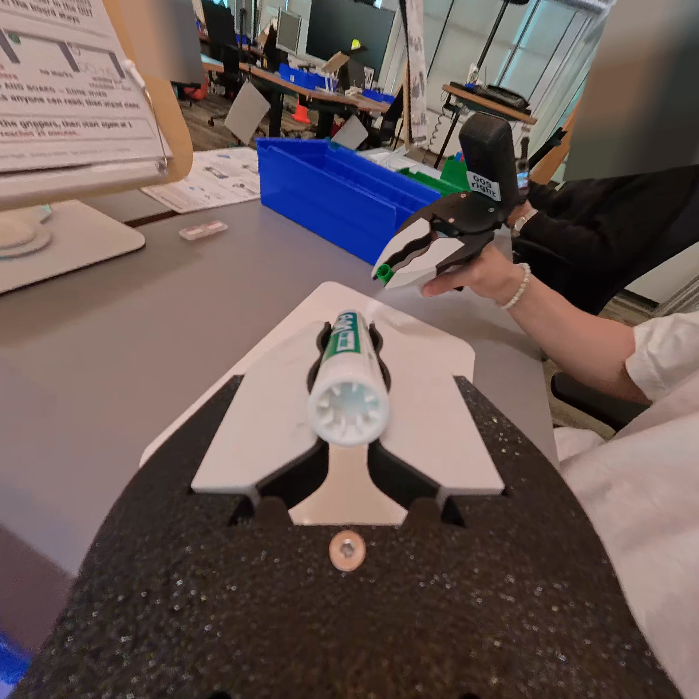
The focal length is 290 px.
The depth of the small white whiteboard seen at 453,352 is 38 cm.
Judging by eye, the cap seen at 384,273 is 32 cm from the camera.
In camera coordinates, the blue bin seen at 340,193 has a depth of 46 cm.
From where the picture was taken, the table seen at 113,310 is about 29 cm away.
In camera coordinates, pixel 177,375 has a depth of 25 cm.
The camera depth at pixel 23,222 is 32 cm.
From the lens, the green label seen at 345,336 is about 9 cm away.
In camera coordinates, pixel 255,450 has a depth of 7 cm.
